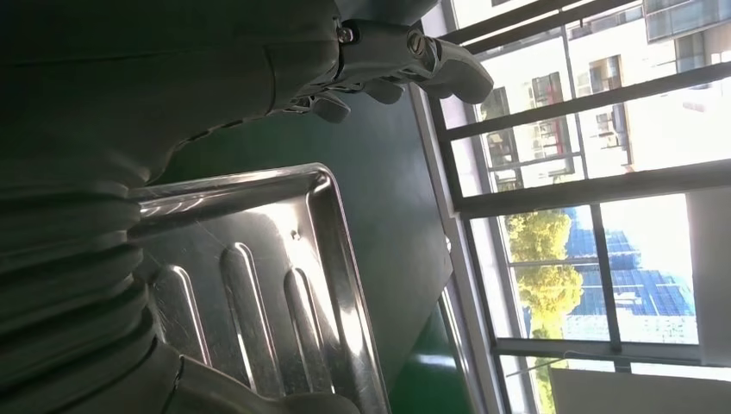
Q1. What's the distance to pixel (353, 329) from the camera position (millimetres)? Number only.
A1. 300

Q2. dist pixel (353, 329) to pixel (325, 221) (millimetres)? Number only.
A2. 91

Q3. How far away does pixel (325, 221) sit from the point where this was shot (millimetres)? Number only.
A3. 287

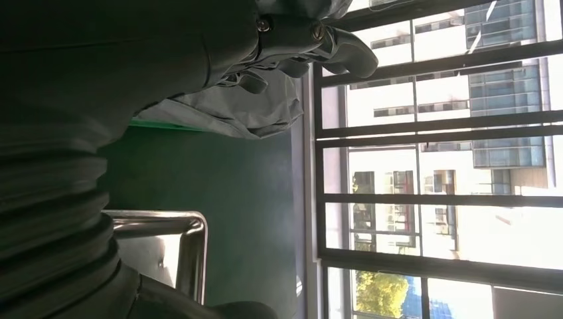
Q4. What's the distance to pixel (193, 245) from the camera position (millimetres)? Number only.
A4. 288

